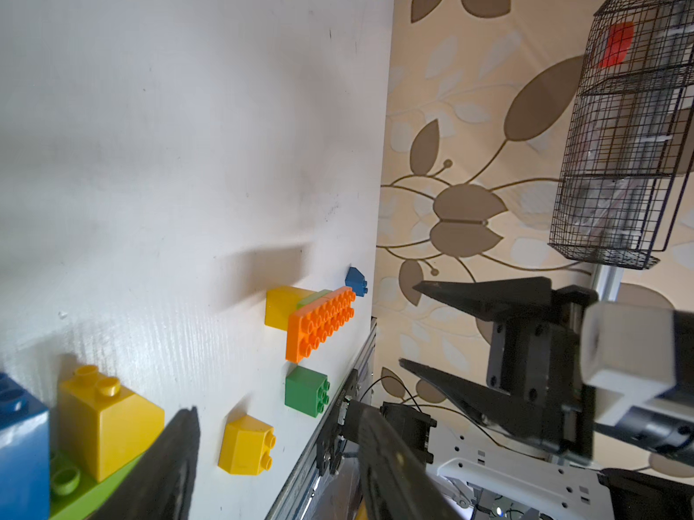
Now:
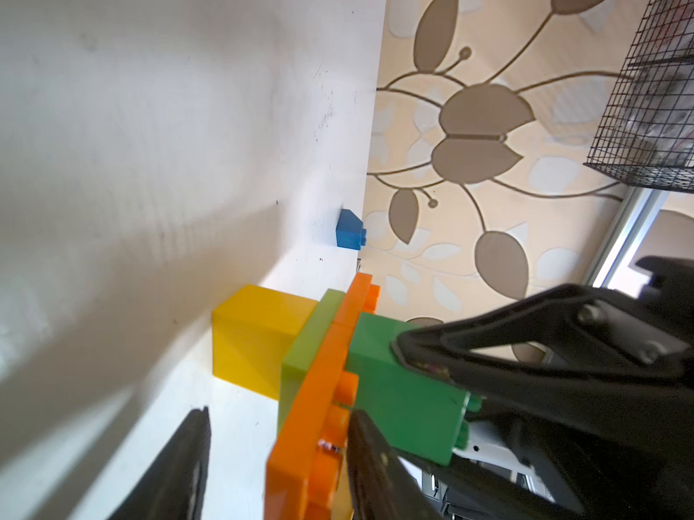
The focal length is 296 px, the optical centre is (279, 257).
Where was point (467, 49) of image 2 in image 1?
[449, 161]
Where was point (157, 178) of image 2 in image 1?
[257, 232]
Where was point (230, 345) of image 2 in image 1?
[275, 310]
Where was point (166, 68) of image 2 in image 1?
[264, 198]
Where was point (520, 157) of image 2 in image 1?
[501, 238]
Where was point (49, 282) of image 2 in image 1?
[231, 257]
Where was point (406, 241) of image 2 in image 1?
[415, 303]
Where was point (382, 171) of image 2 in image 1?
[391, 245]
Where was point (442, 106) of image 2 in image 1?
[434, 198]
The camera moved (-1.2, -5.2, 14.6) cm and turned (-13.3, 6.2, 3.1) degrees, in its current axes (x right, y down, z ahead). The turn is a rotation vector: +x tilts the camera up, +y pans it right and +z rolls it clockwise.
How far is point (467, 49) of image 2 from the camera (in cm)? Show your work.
Match in image 1: (449, 161)
Lens distortion: small, but non-square pixels can throw off triangulation
Depth: about 46.6 cm
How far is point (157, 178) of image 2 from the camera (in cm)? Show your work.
Match in image 1: (257, 232)
Lens distortion: small
With the camera's turn undone = (257, 232) rotated by (13.3, -6.2, -3.1) degrees = (219, 161)
Parallax in x = 219 - 157 = 62 px
Pixels from centre = 219 - 279 = -60 px
Depth = (focal length * move right - pixels from centre * move ahead) / parallax = (296 * (-1.2) - (-60) * 14.6) / 62 = (-355.2 - (-876)) / 62 = 520.8 / 62 = 8.4 cm
